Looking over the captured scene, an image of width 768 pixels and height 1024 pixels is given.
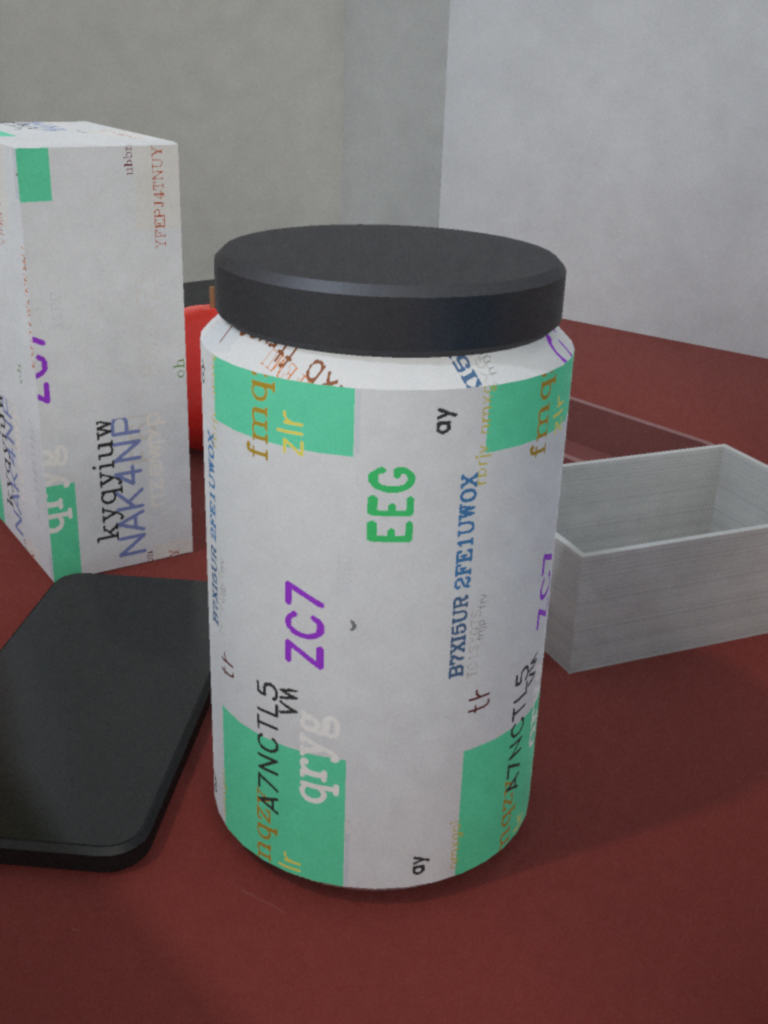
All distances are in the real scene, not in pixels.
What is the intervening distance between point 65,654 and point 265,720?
12.7 cm

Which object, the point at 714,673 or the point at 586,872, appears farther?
the point at 714,673

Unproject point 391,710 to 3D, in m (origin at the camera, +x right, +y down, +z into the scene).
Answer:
(0.002, 0.045, 0.258)

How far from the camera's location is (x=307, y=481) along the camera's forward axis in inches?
9.41

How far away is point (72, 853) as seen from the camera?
28.5 centimetres

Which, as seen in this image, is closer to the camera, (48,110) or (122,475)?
(122,475)

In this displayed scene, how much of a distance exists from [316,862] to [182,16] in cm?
384.1

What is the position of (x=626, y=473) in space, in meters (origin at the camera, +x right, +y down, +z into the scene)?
(0.099, -0.016, 0.460)

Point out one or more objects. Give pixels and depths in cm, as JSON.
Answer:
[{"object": "phone", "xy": [99, 718], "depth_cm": 33.7}, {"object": "tray", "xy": [660, 576], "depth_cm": 38.6}]

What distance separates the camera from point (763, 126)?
2.431ft

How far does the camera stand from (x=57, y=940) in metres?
0.266

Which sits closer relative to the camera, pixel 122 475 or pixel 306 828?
pixel 306 828

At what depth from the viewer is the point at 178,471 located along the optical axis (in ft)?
1.468

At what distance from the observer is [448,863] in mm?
280

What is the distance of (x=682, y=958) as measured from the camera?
26.8 cm

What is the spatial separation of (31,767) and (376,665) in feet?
0.394

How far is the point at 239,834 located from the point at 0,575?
7.69 inches

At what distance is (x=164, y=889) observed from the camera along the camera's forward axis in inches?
11.16
